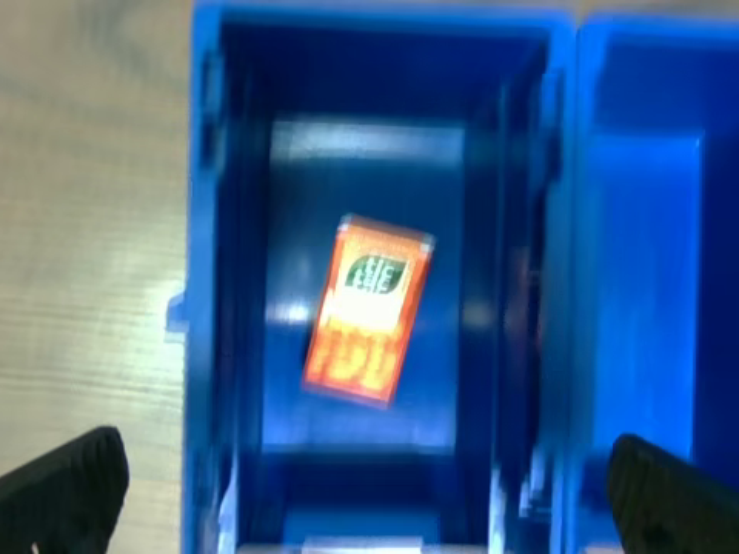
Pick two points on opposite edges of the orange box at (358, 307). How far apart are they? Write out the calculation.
Real size ≈ 3.5 cm
Edge pixels: (322, 298), (413, 321)
Apparent size = √((413 − 322)² + (321 − 298)²) = 94 px
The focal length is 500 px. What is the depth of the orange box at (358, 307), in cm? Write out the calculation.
Distance = focal length × real size ÷ apparent size = 500 × 3.5 ÷ 94 = 18.6 cm
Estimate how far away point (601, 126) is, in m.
0.200
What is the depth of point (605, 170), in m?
0.212
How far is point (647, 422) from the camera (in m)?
0.214
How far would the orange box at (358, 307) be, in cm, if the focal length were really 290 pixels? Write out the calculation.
Distance = focal length × real size ÷ apparent size = 290 × 3.5 ÷ 94 = 10.8 cm
